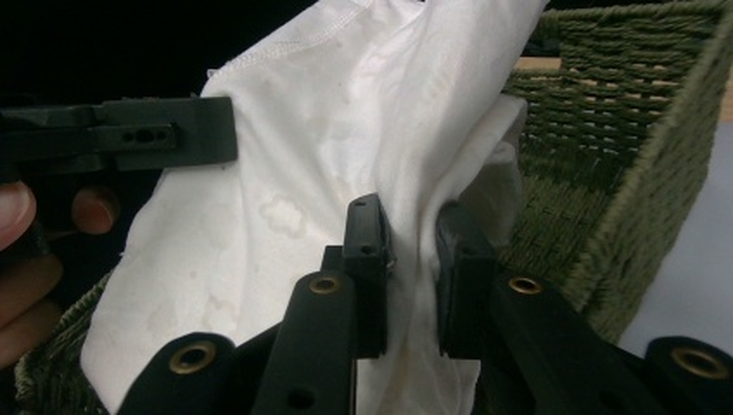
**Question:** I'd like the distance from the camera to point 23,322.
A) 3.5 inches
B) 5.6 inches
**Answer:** B

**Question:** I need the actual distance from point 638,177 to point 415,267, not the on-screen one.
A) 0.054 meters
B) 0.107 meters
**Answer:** B

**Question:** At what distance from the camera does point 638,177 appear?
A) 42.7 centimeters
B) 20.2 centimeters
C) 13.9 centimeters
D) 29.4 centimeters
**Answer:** C

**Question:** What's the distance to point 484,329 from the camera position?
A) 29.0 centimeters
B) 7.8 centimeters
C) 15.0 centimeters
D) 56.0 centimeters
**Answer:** B

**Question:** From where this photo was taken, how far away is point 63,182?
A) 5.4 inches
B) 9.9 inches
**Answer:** A

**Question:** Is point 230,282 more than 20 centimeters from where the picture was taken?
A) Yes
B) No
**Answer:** B

